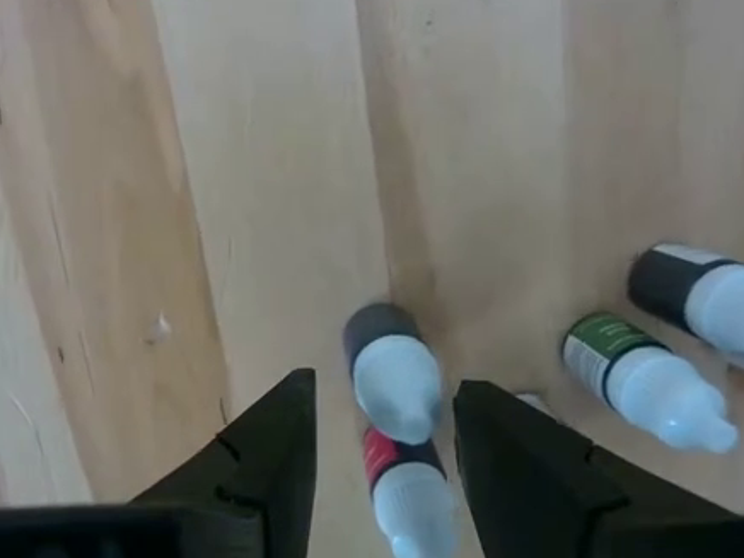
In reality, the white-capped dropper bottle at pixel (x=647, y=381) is 0.6 inches wide.
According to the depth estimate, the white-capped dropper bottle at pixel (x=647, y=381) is 4.4 inches from the camera.
